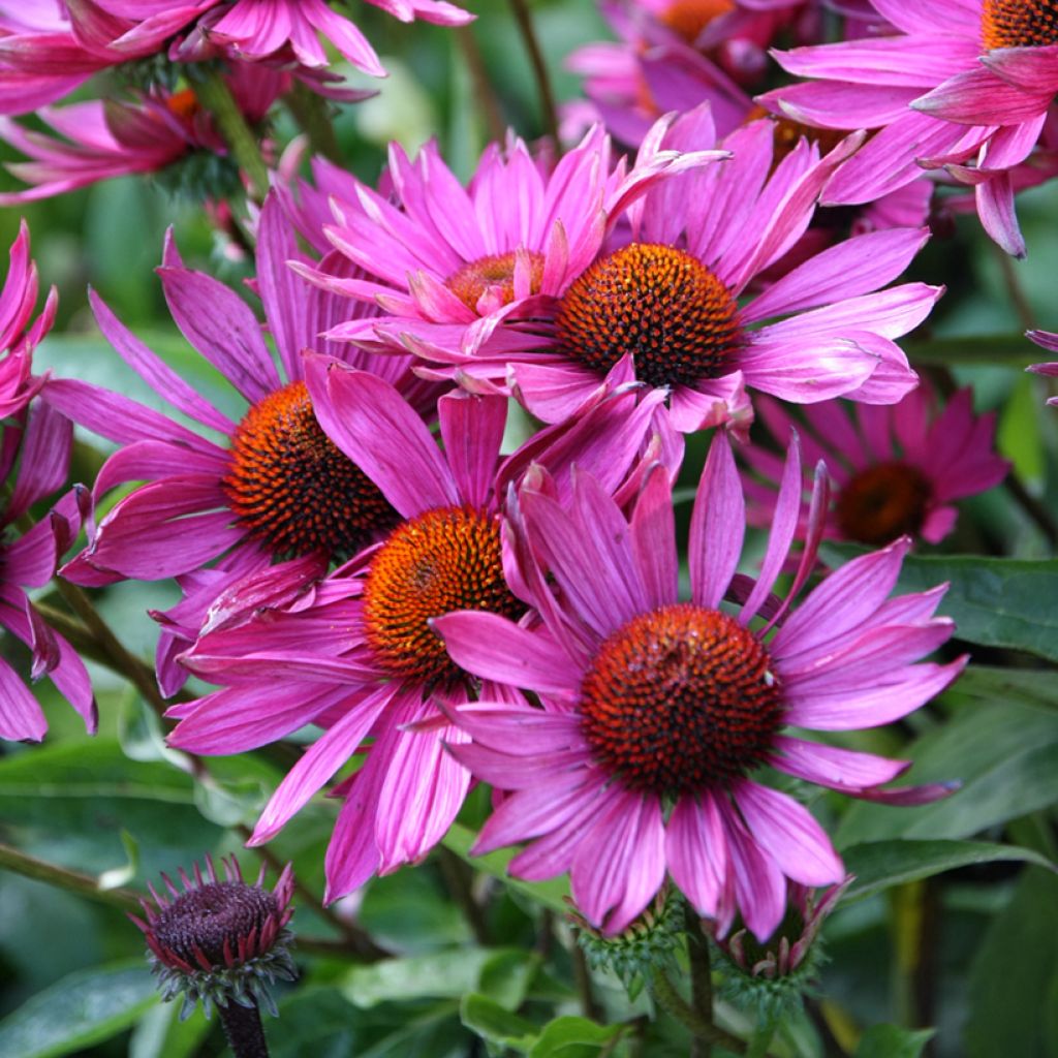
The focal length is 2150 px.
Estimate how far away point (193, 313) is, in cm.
42.2
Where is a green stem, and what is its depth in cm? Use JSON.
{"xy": [321, 910], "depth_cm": 46.1}
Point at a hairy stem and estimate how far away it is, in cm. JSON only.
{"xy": [234, 129], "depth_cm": 45.0}
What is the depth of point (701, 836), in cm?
34.8
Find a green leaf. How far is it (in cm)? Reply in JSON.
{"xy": [422, 975], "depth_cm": 46.9}
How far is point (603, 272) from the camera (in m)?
0.400
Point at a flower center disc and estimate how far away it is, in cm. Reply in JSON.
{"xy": [680, 701], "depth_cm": 35.8}
